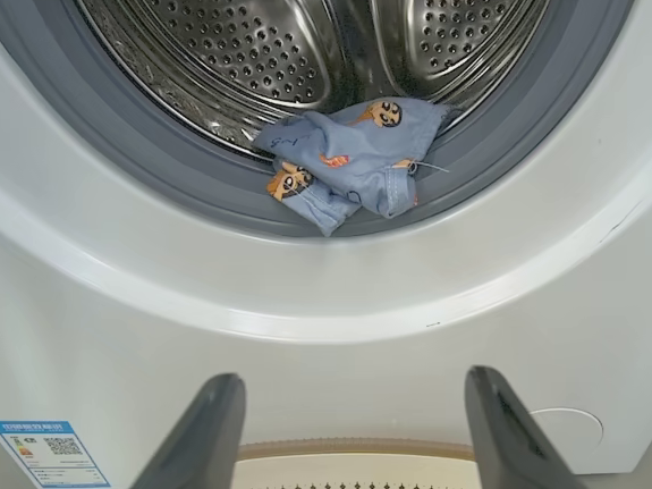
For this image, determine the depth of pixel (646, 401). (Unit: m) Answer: 0.423 meters
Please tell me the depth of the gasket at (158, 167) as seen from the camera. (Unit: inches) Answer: 12.9 inches
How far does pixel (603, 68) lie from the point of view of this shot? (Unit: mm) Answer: 289 millimeters
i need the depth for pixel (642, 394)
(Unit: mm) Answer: 417 millimeters
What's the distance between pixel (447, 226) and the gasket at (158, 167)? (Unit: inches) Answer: 6.9 inches
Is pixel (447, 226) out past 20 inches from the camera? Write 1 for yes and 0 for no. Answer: 0
